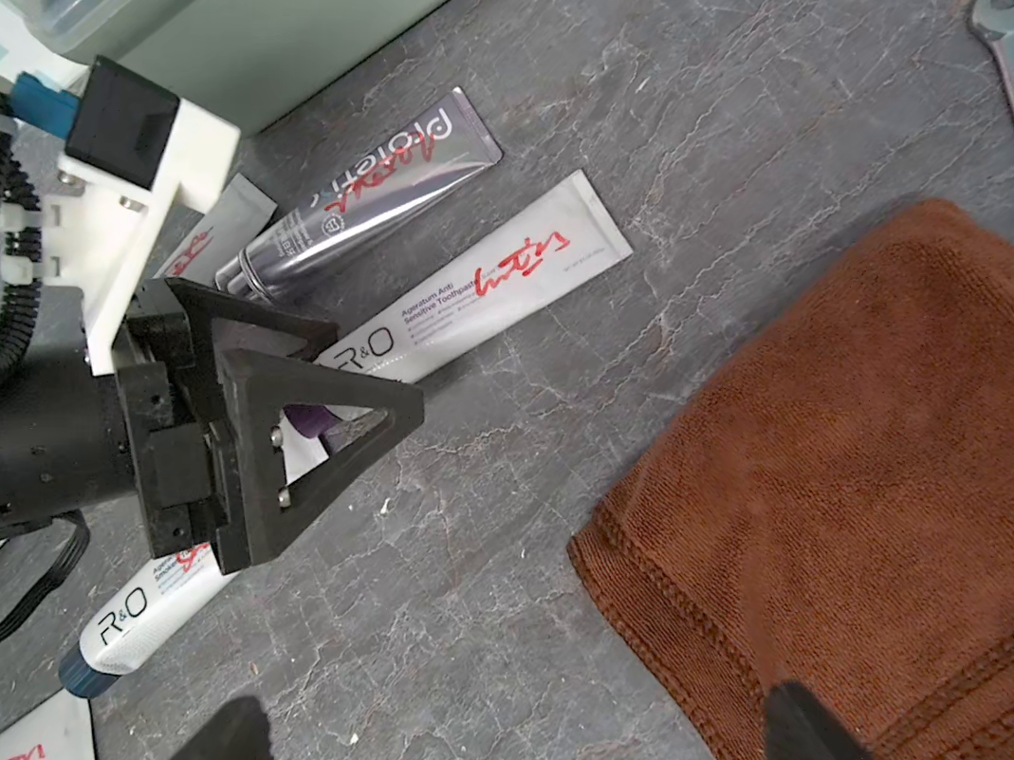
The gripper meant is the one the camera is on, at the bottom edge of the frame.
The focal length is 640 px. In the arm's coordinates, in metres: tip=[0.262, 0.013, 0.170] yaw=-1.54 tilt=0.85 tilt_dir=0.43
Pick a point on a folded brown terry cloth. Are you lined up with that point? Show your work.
Folded brown terry cloth: pixel (973, 528)
Going straight down, the gripper lands at: (680, 674)
Offset right in the picture: about 0.093 m
Offset up in the picture: about 0.043 m
Picture right, in the arm's axes = (cos(yaw), sin(yaw)) = (cos(-1.54), sin(-1.54)) = (0.031, -1.000)
Picture up, in the arm's axes = (-sin(yaw), cos(yaw)) = (1.000, 0.031)
Move = offset right * picture right + offset up * picture up = 0.093 * (0.031, -1.000) + 0.043 * (1.000, 0.031) = (0.046, -0.092) m
Goal = tip + move = (0.262, 0.013) + (0.046, -0.092) = (0.308, -0.079) m
Length of the move = sqrt(0.046^2 + (-0.092)^2) = 0.103 m
Lined up (within 0.02 m)? 0.103 >= 0.02, so no
